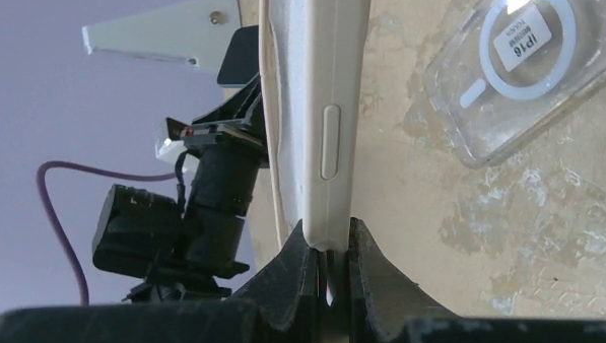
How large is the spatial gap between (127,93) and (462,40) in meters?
0.665

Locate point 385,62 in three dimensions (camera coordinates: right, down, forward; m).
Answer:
(0.063, -0.083, 0.334)

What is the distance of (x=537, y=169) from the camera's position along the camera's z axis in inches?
8.85

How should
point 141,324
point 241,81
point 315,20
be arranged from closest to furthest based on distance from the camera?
point 141,324
point 315,20
point 241,81

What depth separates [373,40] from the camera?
345 mm

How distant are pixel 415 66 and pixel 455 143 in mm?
64

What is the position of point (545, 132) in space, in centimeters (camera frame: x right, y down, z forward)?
(12.5, -2.0, 21.6)

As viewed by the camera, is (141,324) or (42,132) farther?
(42,132)

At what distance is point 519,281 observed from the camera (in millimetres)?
247

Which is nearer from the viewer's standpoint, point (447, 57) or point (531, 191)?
point (531, 191)

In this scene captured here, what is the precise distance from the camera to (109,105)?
777mm

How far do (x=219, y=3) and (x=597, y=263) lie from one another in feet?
1.845

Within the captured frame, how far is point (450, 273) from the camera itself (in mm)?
302

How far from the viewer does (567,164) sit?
0.682 feet

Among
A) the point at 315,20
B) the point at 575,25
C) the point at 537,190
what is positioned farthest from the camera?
the point at 537,190

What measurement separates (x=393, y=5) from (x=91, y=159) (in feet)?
2.036

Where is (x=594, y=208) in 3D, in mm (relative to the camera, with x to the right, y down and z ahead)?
(139, 18, 199)

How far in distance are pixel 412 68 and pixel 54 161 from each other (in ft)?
2.130

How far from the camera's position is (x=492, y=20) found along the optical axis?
0.227 meters

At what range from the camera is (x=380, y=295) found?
0.081 meters

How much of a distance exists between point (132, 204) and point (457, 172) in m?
0.257

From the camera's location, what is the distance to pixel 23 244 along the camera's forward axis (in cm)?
72.9
